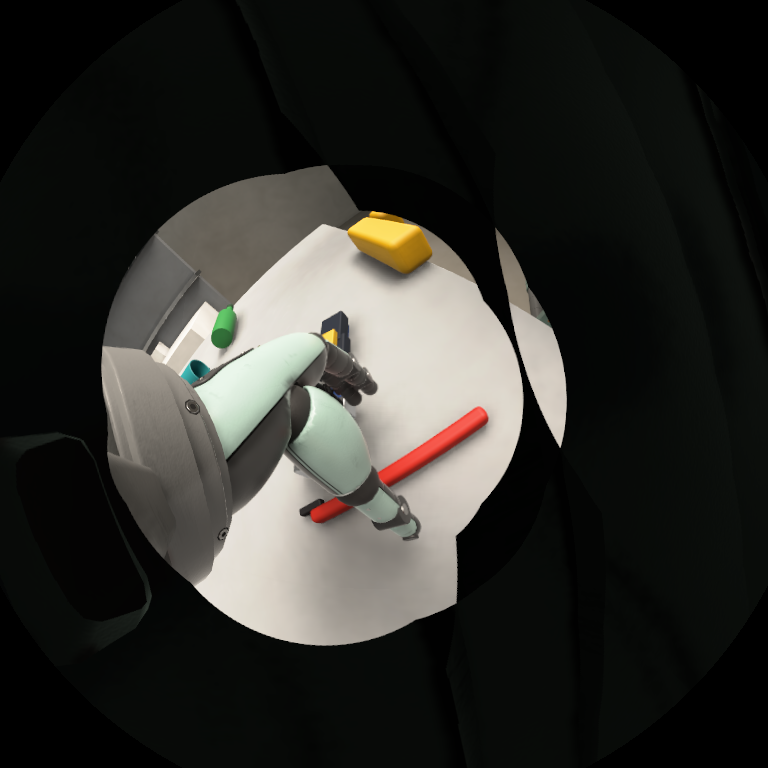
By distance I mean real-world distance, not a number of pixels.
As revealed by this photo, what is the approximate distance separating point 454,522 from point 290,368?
0.15 meters

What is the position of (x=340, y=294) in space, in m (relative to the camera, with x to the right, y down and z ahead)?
(-0.077, -0.158, 0.438)

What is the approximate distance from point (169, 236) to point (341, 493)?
506.3 centimetres

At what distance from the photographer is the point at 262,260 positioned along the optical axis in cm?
383.7

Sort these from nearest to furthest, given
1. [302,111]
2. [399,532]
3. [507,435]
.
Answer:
[302,111] < [399,532] < [507,435]

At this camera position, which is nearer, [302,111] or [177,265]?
[302,111]

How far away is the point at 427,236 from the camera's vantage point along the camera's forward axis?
2.18m

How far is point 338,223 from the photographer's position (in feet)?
13.04

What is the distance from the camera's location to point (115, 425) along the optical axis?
0.088 ft

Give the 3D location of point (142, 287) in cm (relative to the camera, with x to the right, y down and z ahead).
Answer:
(-283.8, -113.4, 198.4)

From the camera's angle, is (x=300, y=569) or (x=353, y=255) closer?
(x=300, y=569)

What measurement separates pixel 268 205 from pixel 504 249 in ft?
12.45

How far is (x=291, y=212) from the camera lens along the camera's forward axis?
3529 millimetres

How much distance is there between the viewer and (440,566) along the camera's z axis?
152 millimetres

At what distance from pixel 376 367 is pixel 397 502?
18.6cm

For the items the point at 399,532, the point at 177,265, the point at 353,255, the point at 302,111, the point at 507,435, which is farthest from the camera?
the point at 177,265

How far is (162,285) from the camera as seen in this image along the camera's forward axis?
83.38 inches

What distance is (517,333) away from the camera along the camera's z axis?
0.22 metres

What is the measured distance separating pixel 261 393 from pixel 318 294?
46.8 cm

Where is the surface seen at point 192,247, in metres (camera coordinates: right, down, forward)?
(-3.186, -2.271, 3.107)

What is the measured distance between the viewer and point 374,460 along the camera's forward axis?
0.751 ft

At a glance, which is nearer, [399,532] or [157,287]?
[399,532]

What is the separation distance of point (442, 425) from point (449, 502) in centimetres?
6.5
